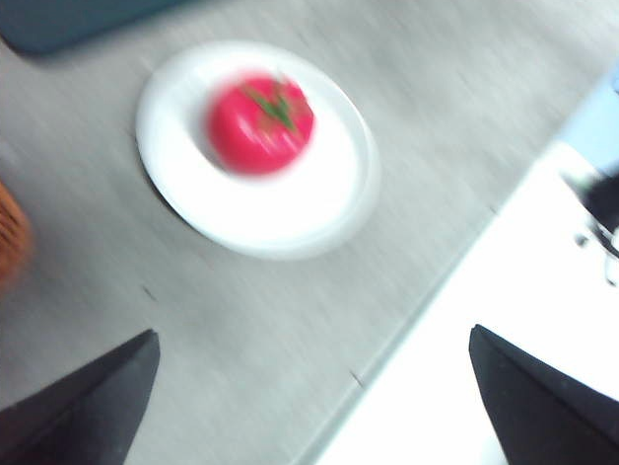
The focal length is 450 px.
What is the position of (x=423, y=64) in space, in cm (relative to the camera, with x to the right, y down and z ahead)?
(12.1, -17.8, 47.4)

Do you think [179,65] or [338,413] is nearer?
[338,413]

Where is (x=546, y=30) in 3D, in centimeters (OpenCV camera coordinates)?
(30.8, -26.3, 57.9)

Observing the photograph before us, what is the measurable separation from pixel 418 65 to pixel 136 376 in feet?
1.47

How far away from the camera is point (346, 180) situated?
381 mm

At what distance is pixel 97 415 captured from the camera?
9.4 cm

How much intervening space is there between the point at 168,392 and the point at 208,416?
0.097 feet

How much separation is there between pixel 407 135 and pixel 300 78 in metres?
0.12

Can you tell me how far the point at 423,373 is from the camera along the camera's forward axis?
0.35 m

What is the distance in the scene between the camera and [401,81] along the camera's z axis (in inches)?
17.87

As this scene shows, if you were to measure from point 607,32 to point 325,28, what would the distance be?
46.2 cm

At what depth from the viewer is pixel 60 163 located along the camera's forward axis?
31.0cm

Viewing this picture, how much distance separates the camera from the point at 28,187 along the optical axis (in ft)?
0.97

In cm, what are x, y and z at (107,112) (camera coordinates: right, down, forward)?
(-14.9, -8.9, 33.5)

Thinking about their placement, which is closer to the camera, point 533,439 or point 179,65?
point 533,439

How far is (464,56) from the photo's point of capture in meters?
0.50

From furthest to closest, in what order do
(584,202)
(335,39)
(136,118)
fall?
(584,202) > (335,39) > (136,118)

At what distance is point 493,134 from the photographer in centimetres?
47.2

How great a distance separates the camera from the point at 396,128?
42.9 centimetres

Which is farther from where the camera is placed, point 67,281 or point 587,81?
point 587,81

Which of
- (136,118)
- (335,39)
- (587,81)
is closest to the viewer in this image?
(136,118)

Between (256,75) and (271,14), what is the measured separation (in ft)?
0.49

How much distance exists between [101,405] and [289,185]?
279mm
